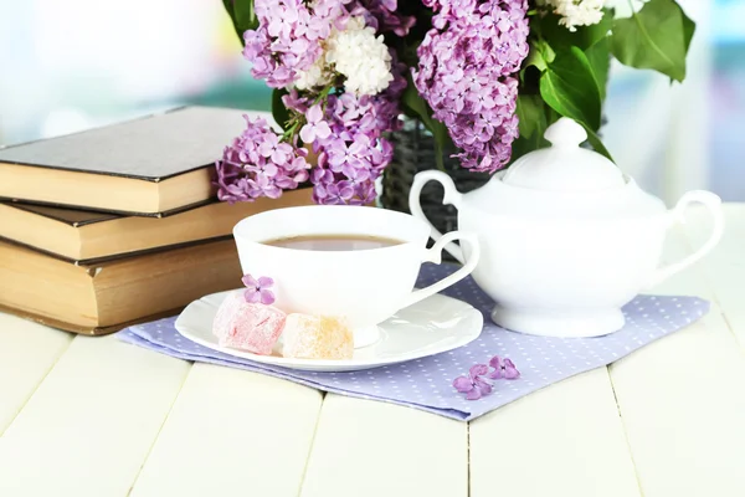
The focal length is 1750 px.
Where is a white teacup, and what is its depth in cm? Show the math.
Location: (345, 270)
Edge pixels: (239, 252), (469, 272)
Size in pixels = sqrt((469 - 239)^2 + (272 - 252)^2) = 231 px
Real size: about 12.3 cm
Distance = focal length * real size / size in pixels = 1750 * 12.3 / 231 = 93.2 cm
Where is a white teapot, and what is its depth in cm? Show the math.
Location: (565, 237)
Edge pixels: (411, 210), (709, 250)
Size in pixels = sqrt((709 - 411)^2 + (250 - 210)^2) = 301 px
Real size: about 16.6 cm
Distance = focal length * real size / size in pixels = 1750 * 16.6 / 301 = 96.5 cm
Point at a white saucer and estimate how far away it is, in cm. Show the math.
Location: (389, 349)
Edge pixels: (183, 334), (481, 329)
Size in pixels = sqrt((481 - 183)^2 + (334 - 329)^2) = 298 px
Real size: about 16.4 cm
Distance = focal length * real size / size in pixels = 1750 * 16.4 / 298 = 96.3 cm
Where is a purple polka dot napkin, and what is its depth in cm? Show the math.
Location: (452, 364)
Edge pixels: (124, 339), (705, 310)
Size in pixels = sqrt((705 - 124)^2 + (339 - 310)^2) = 582 px
Real size: about 31.4 cm
Distance = focal length * real size / size in pixels = 1750 * 31.4 / 582 = 94.4 cm
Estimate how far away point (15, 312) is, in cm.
103.4
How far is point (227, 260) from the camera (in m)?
1.061
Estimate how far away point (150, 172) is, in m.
0.999
